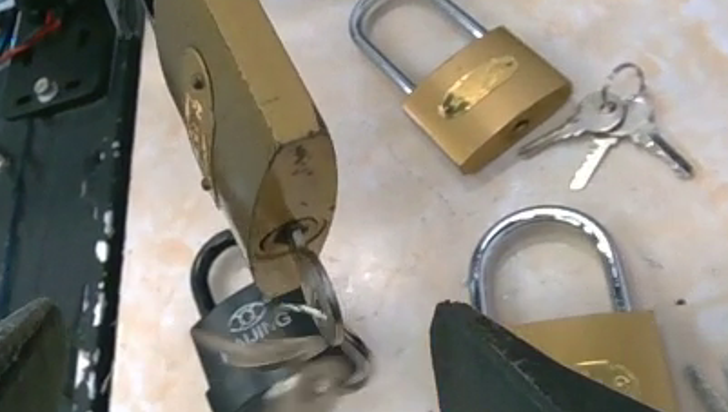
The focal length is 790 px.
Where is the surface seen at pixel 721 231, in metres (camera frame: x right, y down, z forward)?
(0.126, 0.009, 0.293)

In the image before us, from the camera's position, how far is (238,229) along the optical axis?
14.3cm

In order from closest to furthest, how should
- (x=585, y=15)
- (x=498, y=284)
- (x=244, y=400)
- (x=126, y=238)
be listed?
(x=244, y=400) < (x=498, y=284) < (x=585, y=15) < (x=126, y=238)

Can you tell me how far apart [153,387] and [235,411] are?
0.064 metres

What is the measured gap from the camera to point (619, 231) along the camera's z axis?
1.002ft

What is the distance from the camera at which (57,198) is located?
405 millimetres

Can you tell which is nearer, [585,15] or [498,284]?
[498,284]

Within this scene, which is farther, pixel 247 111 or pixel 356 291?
pixel 356 291

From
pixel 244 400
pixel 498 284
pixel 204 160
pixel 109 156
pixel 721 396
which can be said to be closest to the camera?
pixel 204 160

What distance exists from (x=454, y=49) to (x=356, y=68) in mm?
48

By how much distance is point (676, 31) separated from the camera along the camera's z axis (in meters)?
0.337

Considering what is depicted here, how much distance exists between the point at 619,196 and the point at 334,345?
4.82 inches

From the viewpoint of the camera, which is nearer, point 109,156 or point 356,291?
point 356,291

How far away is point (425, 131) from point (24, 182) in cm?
22.7

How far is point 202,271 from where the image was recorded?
0.341m

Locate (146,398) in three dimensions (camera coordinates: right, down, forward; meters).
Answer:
(-0.096, 0.084, 0.334)

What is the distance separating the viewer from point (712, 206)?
0.980 ft

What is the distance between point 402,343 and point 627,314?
0.083 meters

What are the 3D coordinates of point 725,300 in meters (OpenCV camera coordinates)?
(0.122, 0.032, 0.282)

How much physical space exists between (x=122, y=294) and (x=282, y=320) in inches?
4.12

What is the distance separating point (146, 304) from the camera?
35.8 cm

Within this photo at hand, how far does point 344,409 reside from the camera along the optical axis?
0.999 feet

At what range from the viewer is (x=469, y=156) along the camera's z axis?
12.76 inches
